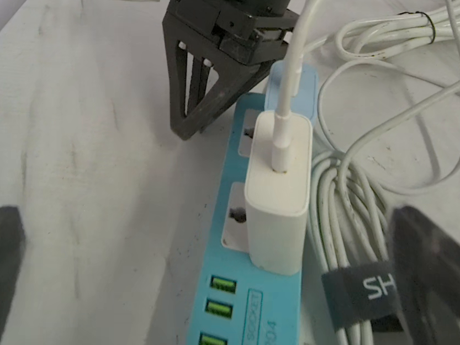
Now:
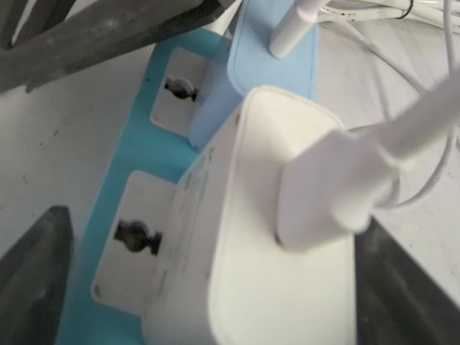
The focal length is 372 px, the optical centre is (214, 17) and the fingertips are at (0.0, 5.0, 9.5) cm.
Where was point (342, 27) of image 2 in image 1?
[376, 65]
